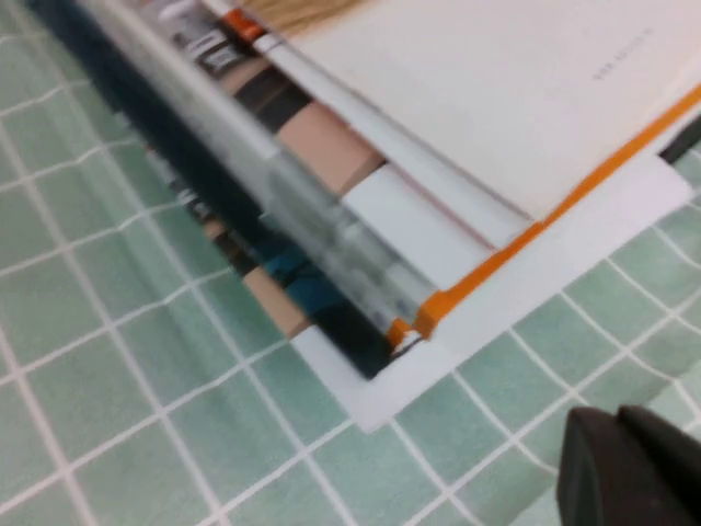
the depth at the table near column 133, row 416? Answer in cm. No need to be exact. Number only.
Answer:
27
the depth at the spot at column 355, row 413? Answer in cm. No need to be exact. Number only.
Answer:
23
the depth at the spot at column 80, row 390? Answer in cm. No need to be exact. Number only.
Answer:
28
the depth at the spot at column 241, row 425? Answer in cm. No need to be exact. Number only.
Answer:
27
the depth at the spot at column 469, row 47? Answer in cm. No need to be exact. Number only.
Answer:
24
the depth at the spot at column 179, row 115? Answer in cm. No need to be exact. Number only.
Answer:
28
